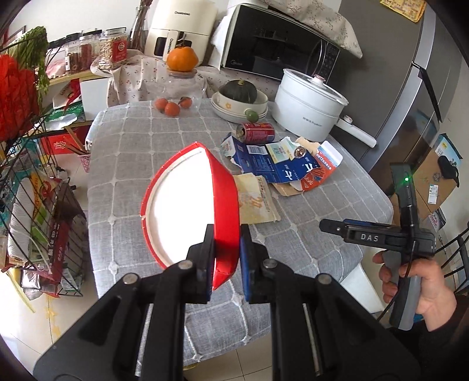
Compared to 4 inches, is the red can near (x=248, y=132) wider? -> no
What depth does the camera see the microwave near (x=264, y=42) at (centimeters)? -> about 45.0 centimeters
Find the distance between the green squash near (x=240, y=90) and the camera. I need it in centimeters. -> about 44.1 centimeters
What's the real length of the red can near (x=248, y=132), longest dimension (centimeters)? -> about 9.6 centimeters
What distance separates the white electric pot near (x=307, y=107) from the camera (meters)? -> about 0.436 meters
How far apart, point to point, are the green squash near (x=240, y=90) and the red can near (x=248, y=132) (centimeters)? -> about 14.6 centimeters
